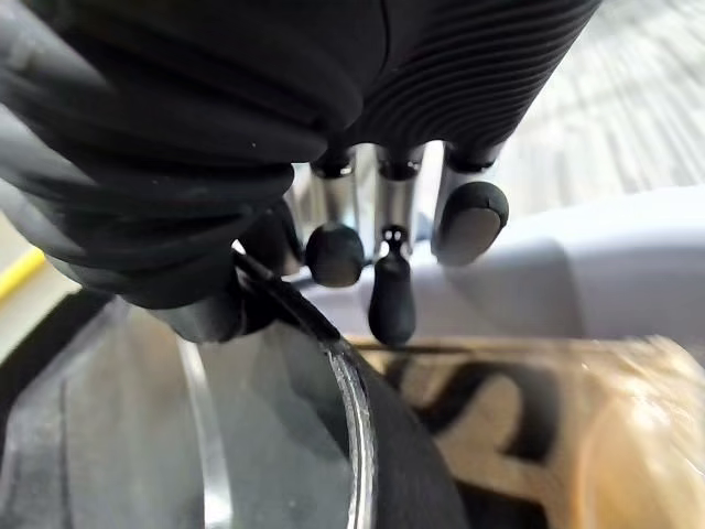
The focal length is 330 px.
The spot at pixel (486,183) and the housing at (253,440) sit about 13 centimetres from each other.
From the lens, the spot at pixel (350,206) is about 12 centimetres away.
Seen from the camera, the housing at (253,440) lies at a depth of 14 centimetres.
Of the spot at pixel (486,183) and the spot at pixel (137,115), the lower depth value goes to the spot at pixel (137,115).
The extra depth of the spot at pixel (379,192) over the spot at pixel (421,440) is 3 centimetres.
